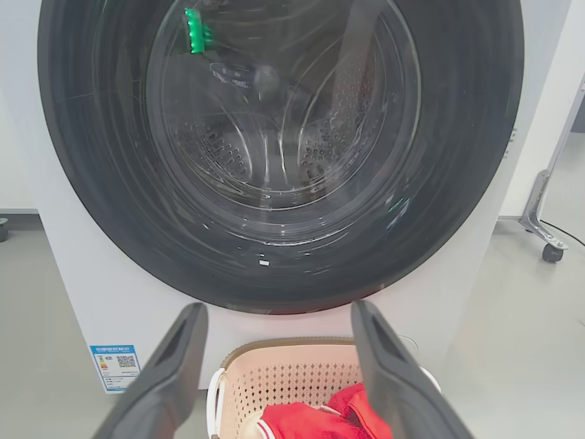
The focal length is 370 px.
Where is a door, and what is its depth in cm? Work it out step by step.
Location: (93, 171)
Endpoints: (55, 149), (505, 149)
Apparent size = 505 - 55 = 450 px
Physical size ≈ 43.8 cm
Depth = focal length · physical size / apparent size = 370 · 43.8 / 450 = 36.0 cm
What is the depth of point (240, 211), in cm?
46.1
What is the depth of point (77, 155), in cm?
35.1
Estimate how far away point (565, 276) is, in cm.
96.2
